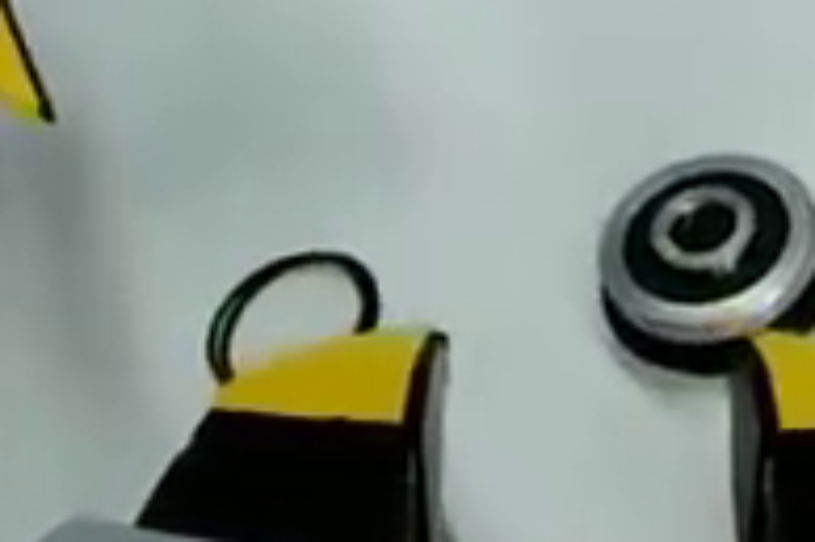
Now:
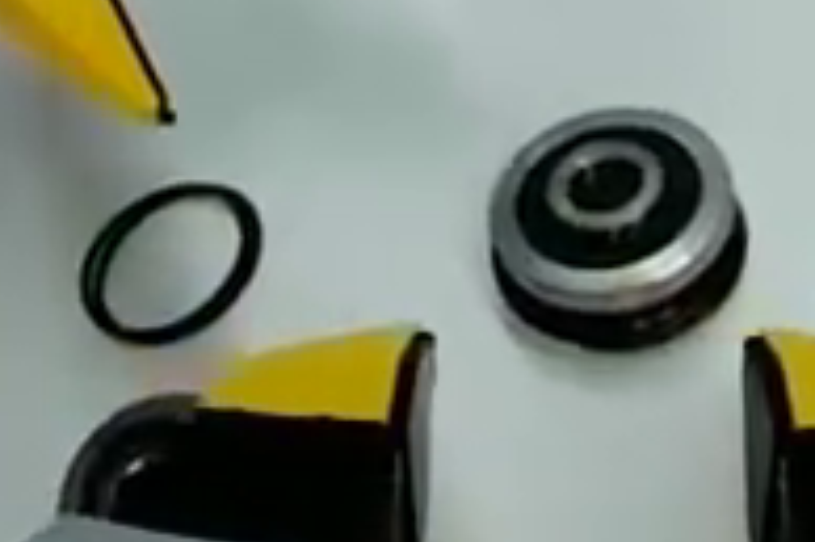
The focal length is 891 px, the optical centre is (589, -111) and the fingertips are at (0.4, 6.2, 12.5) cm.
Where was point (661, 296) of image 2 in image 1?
[757, 325]
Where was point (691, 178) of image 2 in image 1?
[779, 216]
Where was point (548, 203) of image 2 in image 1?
[652, 247]
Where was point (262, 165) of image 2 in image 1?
[369, 230]
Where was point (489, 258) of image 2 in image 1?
[599, 298]
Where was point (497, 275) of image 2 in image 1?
[608, 313]
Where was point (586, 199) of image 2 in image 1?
[687, 241]
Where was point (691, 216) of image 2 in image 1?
[781, 250]
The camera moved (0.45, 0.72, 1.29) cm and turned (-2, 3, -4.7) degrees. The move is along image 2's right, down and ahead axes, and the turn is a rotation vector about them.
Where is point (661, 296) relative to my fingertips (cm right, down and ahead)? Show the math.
In image 1: (757, 325)
Lens distortion: too large to triangulate
Depth by eye ≈ 12.6 cm
Right of the camera ≈ 1.1 cm
Down from the camera ≈ 6.2 cm
Offset = (right, down, depth) − fingertips = (1.1, 6.2, 12.6) − (0.4, 6.2, 12.5) = (0.7, 0.0, 0.1) cm
Is that point where the fingertips would close? yes
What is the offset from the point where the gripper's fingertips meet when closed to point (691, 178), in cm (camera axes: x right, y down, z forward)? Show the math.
In image 1: (779, 216)
Lens distortion: too large to triangulate
Depth by eye ≈ 13.9 cm
Right of the camera ≈ 1.6 cm
Down from the camera ≈ 4.7 cm
Offset = (right, down, depth) − fingertips = (1.6, 4.7, 13.9) − (0.4, 6.2, 12.5) = (1.2, -1.5, 1.4) cm
Is that point where the fingertips would close? maybe
